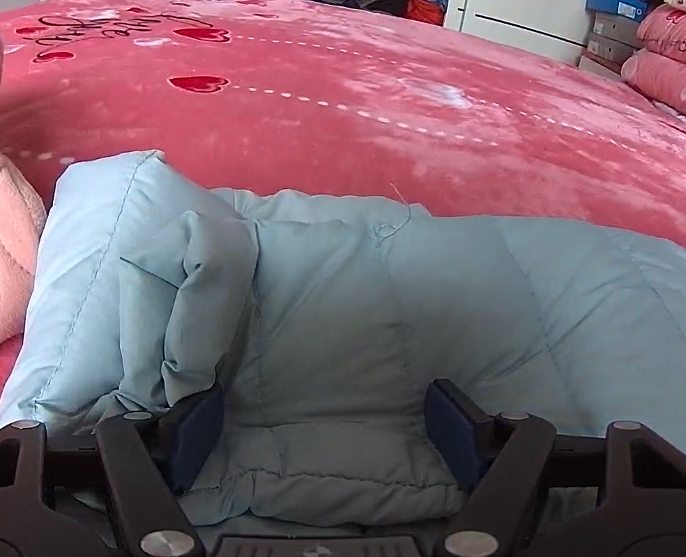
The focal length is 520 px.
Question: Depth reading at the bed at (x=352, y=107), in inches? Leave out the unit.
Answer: 18.6

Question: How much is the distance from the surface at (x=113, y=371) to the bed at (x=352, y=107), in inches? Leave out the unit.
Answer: 15.8

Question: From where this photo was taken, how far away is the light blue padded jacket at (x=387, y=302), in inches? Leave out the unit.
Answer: 6.4

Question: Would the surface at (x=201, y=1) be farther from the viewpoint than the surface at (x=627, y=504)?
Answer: Yes

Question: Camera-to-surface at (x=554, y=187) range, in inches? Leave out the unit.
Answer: 16.1

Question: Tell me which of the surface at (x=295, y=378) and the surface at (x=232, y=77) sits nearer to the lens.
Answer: surface at (x=295, y=378)

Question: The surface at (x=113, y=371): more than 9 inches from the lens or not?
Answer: No

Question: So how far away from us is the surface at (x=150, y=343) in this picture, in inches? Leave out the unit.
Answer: 5.0

